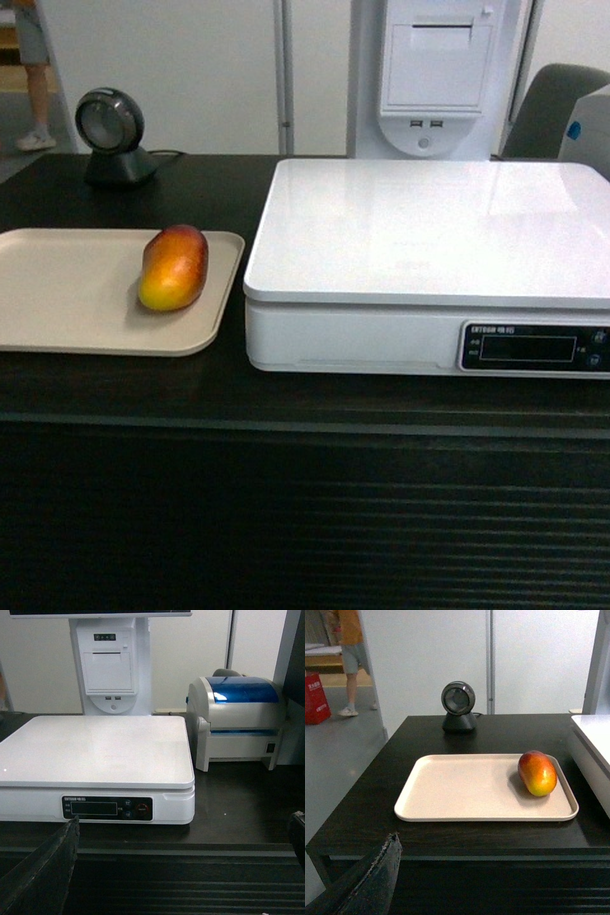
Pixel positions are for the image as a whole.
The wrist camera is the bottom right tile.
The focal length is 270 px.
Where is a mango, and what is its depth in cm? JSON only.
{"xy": [537, 773], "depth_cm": 45.7}
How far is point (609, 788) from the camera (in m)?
0.395
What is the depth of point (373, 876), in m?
0.078
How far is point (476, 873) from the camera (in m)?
0.400
